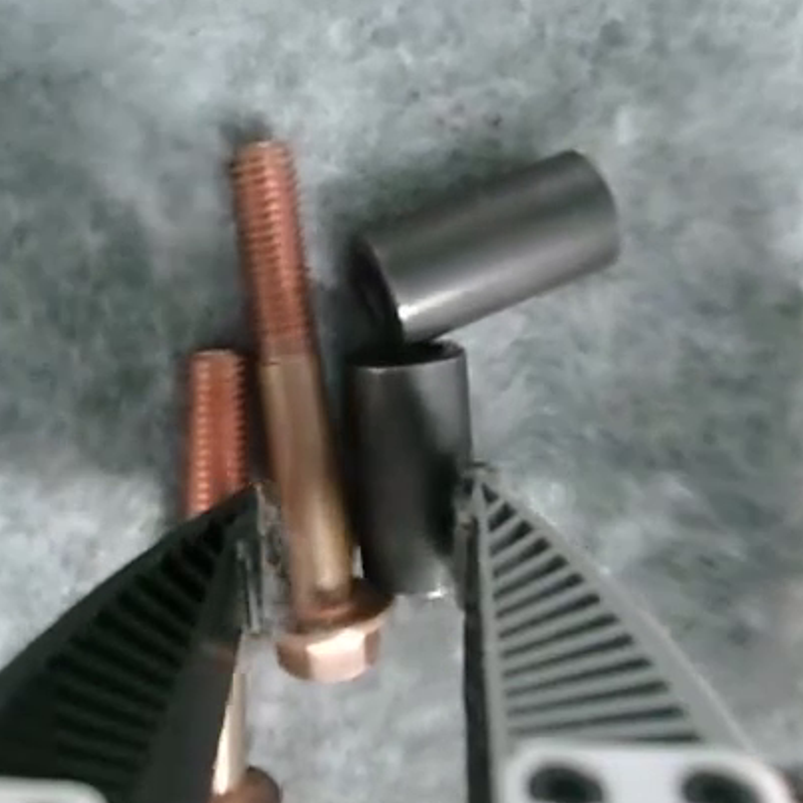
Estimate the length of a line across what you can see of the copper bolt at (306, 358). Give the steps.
Actual size ≈ 7.4 cm
Edge pixels: (286, 147), (337, 680)
Size in pixels = √((337 - 286)² + (680 - 147)²) = 535 px
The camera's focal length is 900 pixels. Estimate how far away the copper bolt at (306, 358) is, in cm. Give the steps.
Distance from the camera = focal length × actual size / size in pixels = 900 × 7.4 / 535 = 12.4 cm
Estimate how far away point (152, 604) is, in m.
0.104
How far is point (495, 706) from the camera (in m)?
0.083
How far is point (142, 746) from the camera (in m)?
0.086
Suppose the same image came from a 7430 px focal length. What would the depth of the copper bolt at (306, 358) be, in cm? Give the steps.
Distance from the camera = focal length × actual size / size in pixels = 7430 × 7.4 / 535 = 102.8 cm
